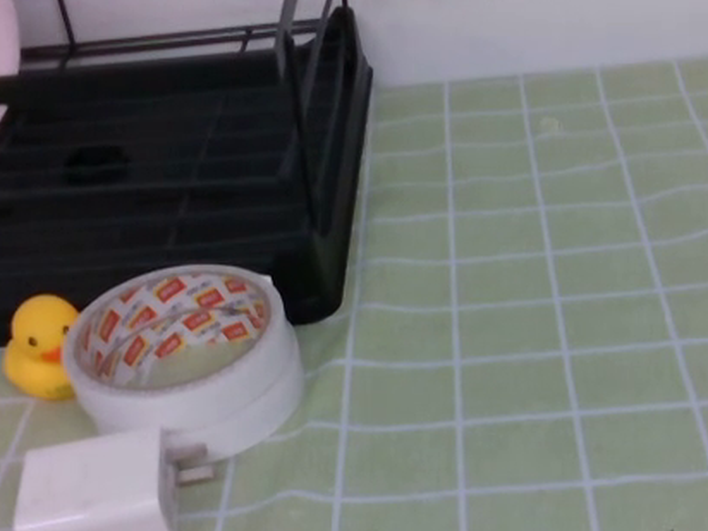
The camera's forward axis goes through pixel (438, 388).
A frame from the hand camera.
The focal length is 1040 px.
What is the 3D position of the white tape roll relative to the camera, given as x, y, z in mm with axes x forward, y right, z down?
(475, -115, -18)

